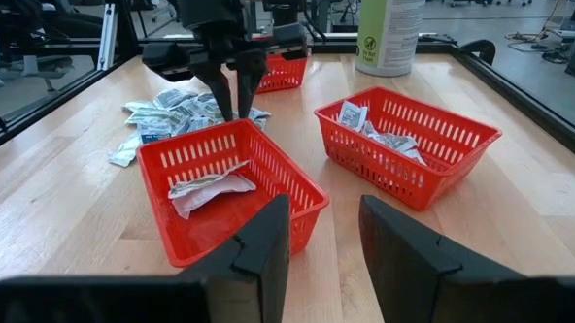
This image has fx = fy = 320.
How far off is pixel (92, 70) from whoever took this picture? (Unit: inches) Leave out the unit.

24.0

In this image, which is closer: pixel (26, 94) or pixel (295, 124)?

pixel (295, 124)

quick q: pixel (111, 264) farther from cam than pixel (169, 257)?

Yes

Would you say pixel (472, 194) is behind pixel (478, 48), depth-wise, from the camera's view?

No

